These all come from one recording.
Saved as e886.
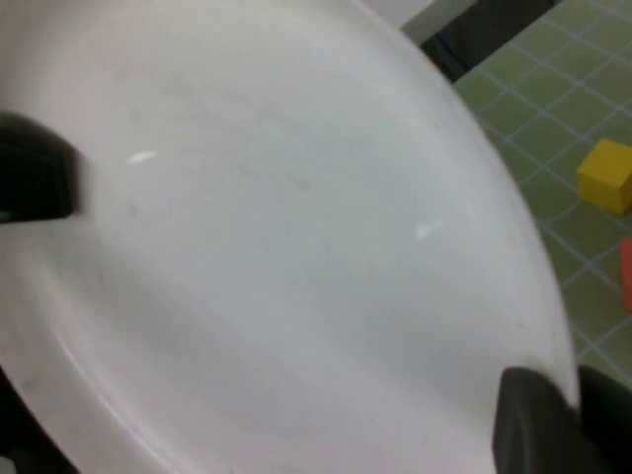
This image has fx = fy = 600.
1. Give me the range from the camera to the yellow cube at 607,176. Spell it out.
seventeen inches
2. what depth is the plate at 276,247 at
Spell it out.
six inches
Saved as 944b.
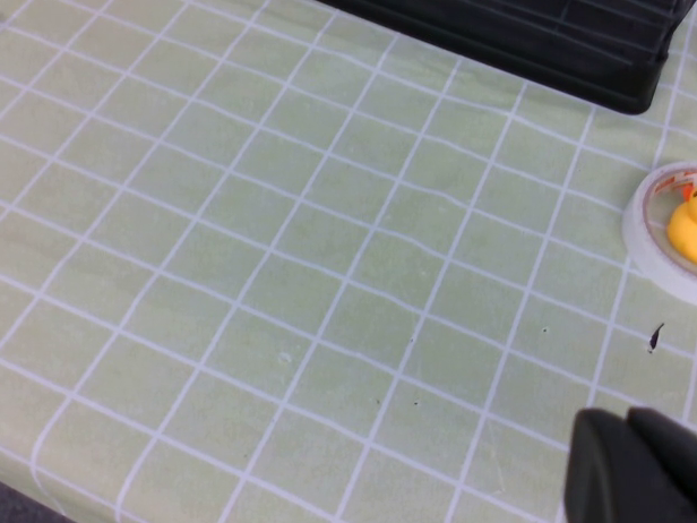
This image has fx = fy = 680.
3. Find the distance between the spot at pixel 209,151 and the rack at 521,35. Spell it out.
nine inches
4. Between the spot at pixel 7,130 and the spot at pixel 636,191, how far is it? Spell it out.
fifteen inches
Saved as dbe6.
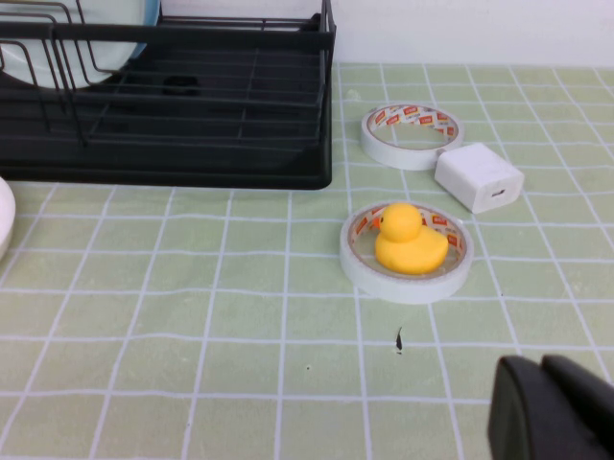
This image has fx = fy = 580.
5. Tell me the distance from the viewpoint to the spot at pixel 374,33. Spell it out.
twenty-six inches
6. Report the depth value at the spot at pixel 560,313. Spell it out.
fifteen inches
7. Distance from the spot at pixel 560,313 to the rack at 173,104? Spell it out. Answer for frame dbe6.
fourteen inches
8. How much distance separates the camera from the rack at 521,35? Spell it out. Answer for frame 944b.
nineteen inches
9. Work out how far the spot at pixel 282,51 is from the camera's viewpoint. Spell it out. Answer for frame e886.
five inches
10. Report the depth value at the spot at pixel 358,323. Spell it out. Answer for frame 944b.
fifteen inches
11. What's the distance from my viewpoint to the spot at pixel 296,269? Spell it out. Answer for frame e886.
six inches
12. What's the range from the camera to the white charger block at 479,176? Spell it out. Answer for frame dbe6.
eighteen inches
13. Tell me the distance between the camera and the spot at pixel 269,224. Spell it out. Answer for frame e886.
six inches
